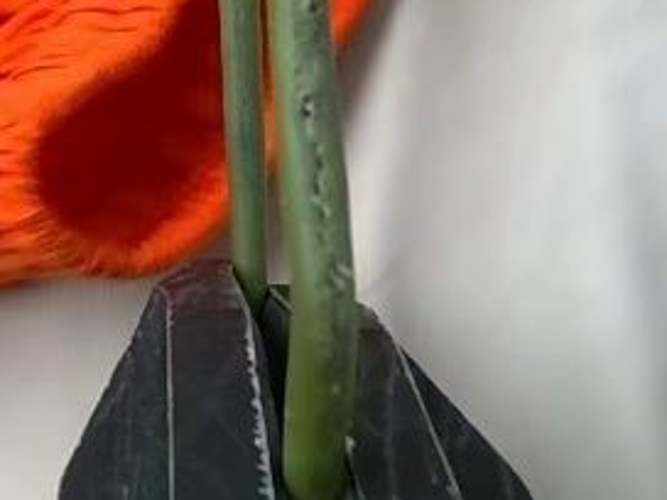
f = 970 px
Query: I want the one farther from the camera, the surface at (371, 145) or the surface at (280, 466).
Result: The surface at (371, 145)
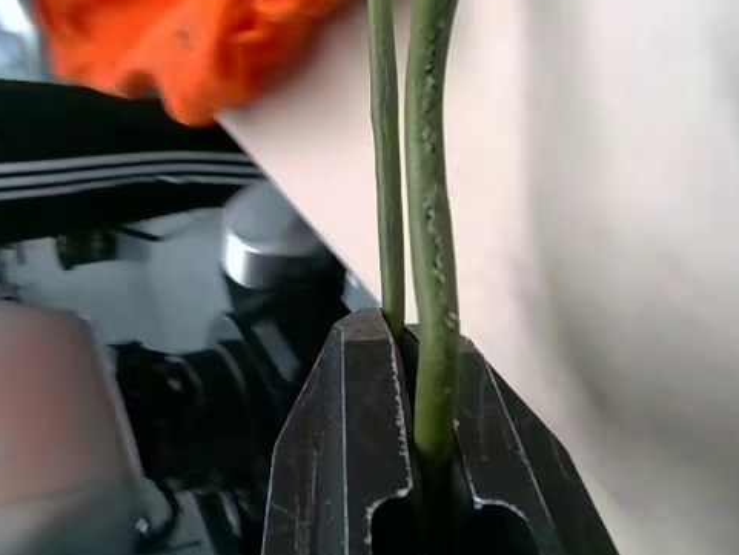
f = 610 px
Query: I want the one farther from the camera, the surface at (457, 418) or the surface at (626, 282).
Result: The surface at (626, 282)
